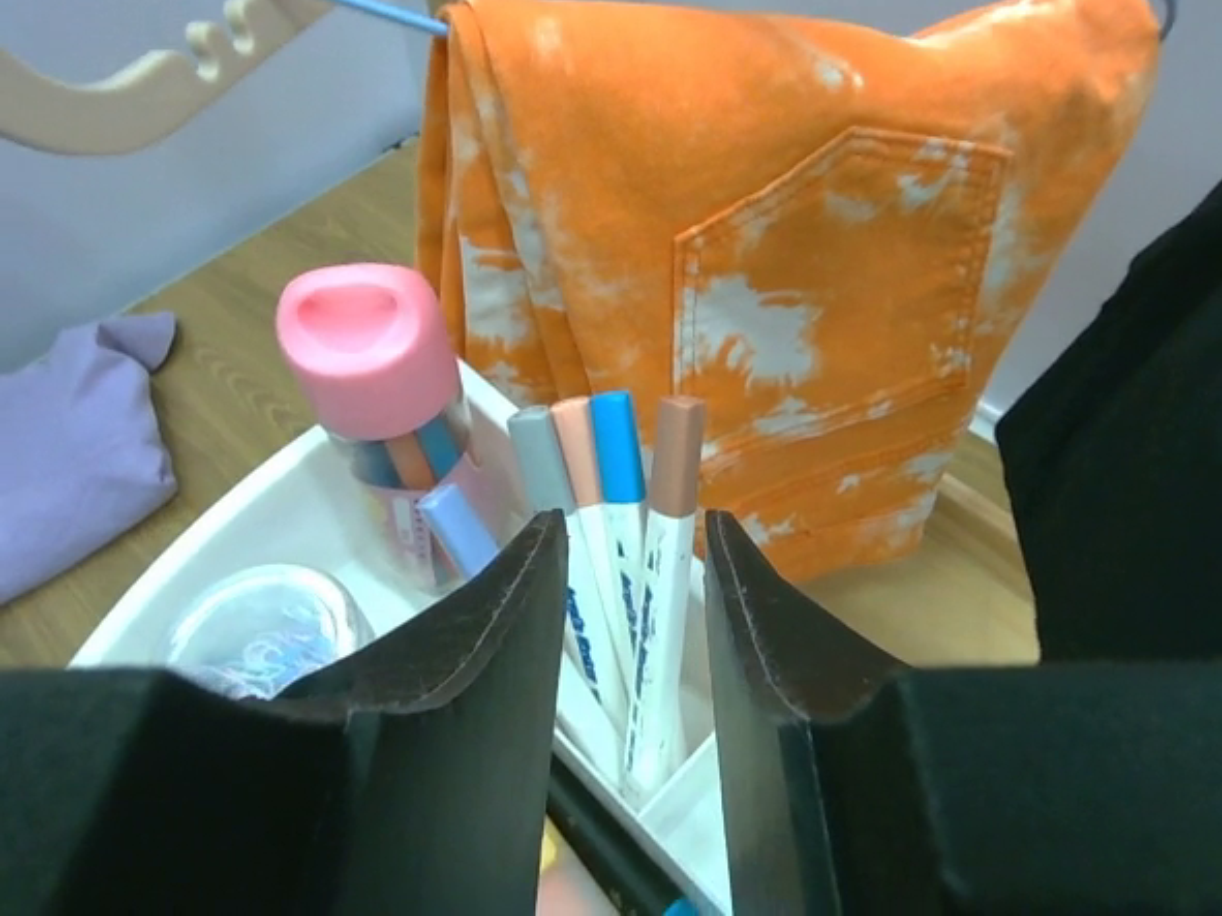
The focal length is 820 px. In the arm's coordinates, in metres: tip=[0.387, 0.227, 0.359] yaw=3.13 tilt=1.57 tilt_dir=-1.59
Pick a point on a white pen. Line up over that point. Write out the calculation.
White pen: at (654, 735)
Where the gripper would land: (647, 717)
Gap right in the picture ≈ 0.001 m
Gap up in the picture ≈ -0.003 m
Picture right, in the arm's axes = (cos(yaw), sin(yaw)) = (cos(3.13), sin(3.13)) = (-1.000, 0.012)
Picture up, in the arm's axes = (-sin(yaw), cos(yaw)) = (-0.012, -1.000)
Move = gap right × picture right + gap up × picture up = 0.001 × (-1.000, 0.012) + (-0.003) × (-0.012, -1.000) = (-0.001, 0.003) m
New position = tip + move = (0.387, 0.227) + (-0.001, 0.003) = (0.386, 0.230) m
Length of the move = √((-0.001)² + 0.003²) = 0.003 m
Lined up before moving (within 0.02 m)? 0.003 < 0.02, so yes
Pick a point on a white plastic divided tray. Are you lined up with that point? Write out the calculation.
White plastic divided tray: at (296, 511)
Where the gripper would land: (647, 717)
Gap right in the picture ≈ -0.122 m
Gap up in the picture ≈ 0.076 m
Picture right, in the arm's axes = (cos(yaw), sin(yaw)) = (cos(3.13), sin(3.13)) = (-1.000, 0.012)
Picture up, in the arm's axes = (-sin(yaw), cos(yaw)) = (-0.012, -1.000)
Move = gap right × picture right + gap up × picture up = -0.122 × (-1.000, 0.012) + 0.076 × (-0.012, -1.000) = (0.121, -0.077) m
New position = tip + move = (0.387, 0.227) + (0.121, -0.077) = (0.508, 0.150) m
Length of the move = √(0.121² + (-0.077)²) = 0.143 m
Lined up (within 0.02 m)? 0.143 ≥ 0.02, so no
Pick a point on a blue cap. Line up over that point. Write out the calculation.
Blue cap: at (613, 408)
Where the gripper would land: (647, 717)
Gap right in the picture ≈ -0.009 m
Gap up in the picture ≈ 0.065 m
Picture right, in the arm's axes = (cos(yaw), sin(yaw)) = (cos(3.13), sin(3.13)) = (-1.000, 0.012)
Picture up, in the arm's axes = (-sin(yaw), cos(yaw)) = (-0.012, -1.000)
Move = gap right × picture right + gap up × picture up = -0.009 × (-1.000, 0.012) + 0.065 × (-0.012, -1.000) = (0.008, -0.065) m
New position = tip + move = (0.387, 0.227) + (0.008, -0.065) = (0.395, 0.162) m
Length of the move = √(0.008² + (-0.065)²) = 0.065 m
Lined up before moving (within 0.02 m)? 0.065 ≥ 0.02, so no
